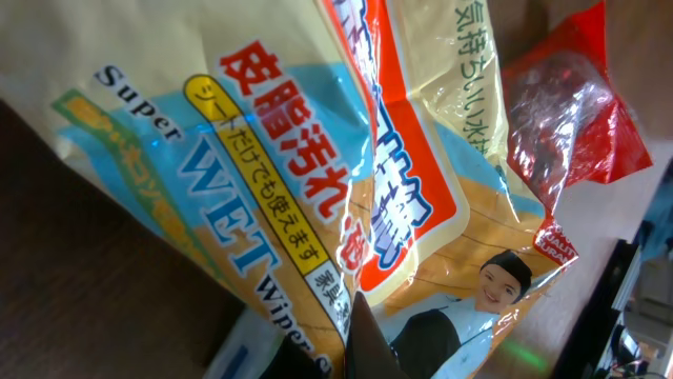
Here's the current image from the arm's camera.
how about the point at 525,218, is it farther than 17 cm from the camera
No
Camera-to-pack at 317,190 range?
Approximately 6.7 cm
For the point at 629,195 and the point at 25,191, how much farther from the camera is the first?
Approximately 35.2 cm
